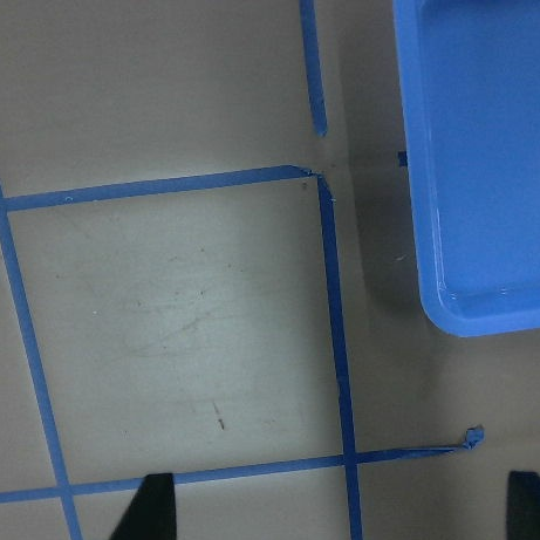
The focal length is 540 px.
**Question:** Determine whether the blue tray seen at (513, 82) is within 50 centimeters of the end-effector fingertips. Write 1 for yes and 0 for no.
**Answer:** 1

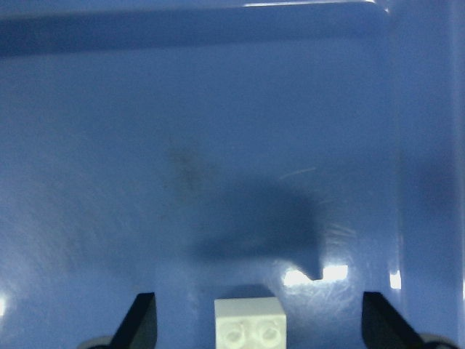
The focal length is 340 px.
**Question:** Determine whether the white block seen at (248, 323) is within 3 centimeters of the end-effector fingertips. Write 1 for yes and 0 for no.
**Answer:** 1

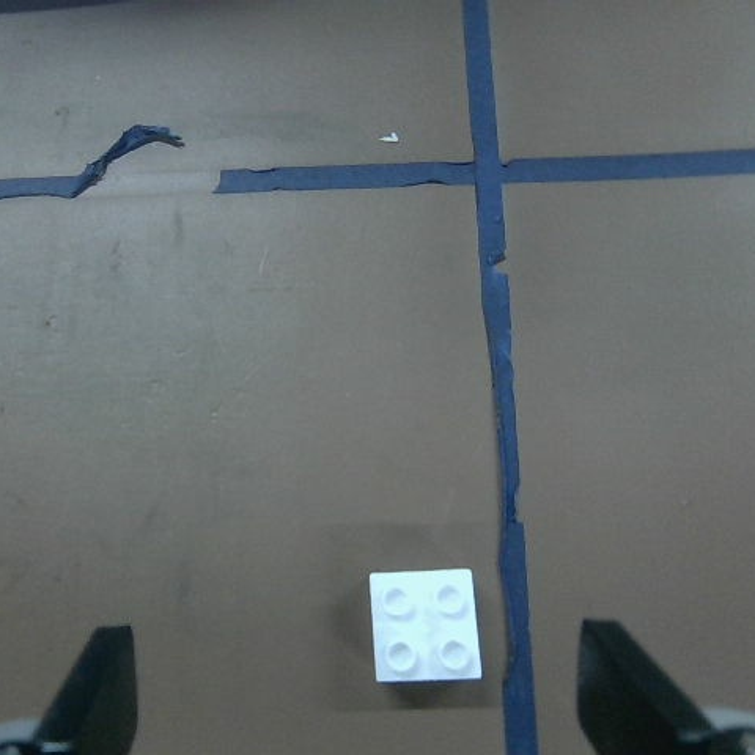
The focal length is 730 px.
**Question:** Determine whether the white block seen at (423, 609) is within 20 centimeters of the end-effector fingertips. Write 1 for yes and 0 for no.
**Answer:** 1

